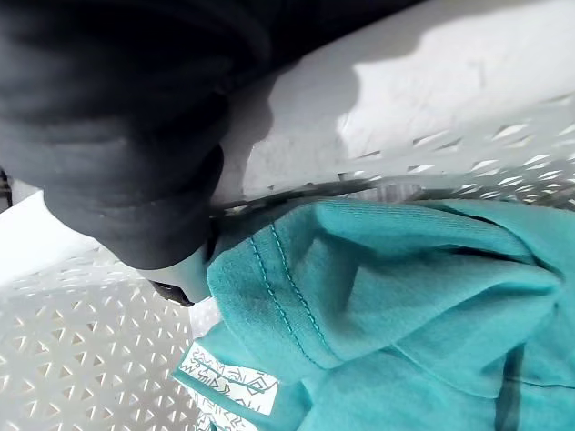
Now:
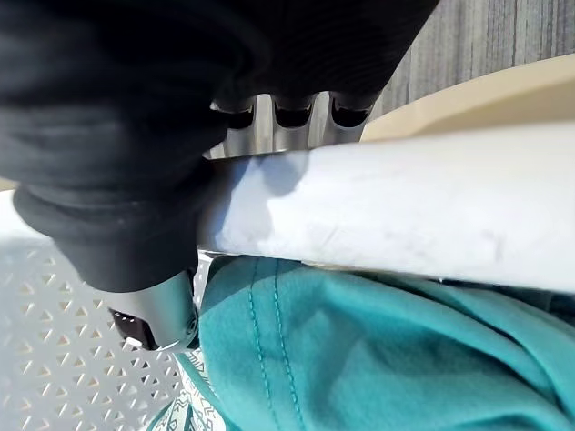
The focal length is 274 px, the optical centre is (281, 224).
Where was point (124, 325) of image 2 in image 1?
on the gripper
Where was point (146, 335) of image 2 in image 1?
on the gripper
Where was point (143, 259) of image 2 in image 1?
on the gripper
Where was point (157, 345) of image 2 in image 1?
on the gripper
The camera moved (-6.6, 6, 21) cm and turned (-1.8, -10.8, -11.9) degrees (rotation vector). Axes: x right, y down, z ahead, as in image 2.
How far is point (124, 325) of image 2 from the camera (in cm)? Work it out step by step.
Same point in image 1: it moves with the camera, so can't triangulate
Estimated depth ≈ 7.8 cm
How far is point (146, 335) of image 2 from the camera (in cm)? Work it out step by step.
Same point in image 1: it moves with the camera, so can't triangulate
Estimated depth ≈ 8.0 cm
